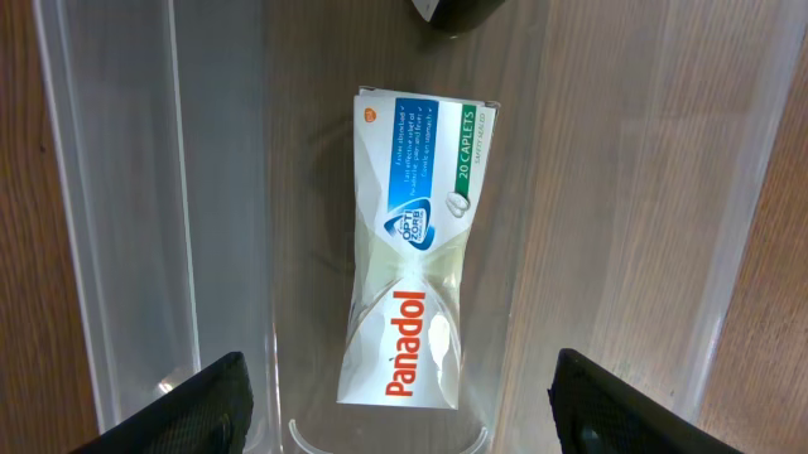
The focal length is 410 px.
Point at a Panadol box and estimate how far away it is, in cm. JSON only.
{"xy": [410, 252], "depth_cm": 14.5}
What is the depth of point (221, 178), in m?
0.18
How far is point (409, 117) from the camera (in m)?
0.14
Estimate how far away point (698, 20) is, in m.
0.16
